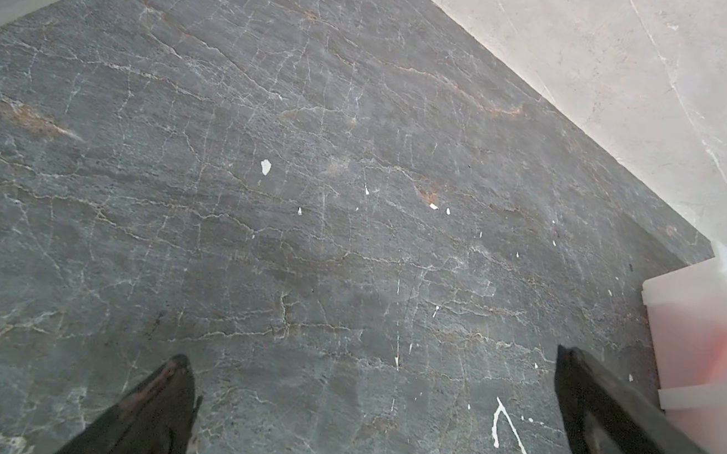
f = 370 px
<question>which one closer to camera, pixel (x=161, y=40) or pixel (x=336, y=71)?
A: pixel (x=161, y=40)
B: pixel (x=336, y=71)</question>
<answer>A</answer>
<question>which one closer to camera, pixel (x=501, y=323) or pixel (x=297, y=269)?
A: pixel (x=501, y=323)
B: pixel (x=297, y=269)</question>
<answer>B</answer>
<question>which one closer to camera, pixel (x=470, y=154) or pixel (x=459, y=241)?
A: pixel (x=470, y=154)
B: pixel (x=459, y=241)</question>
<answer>B</answer>
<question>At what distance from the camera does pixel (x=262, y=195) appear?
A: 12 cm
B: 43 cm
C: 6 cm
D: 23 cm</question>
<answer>D</answer>
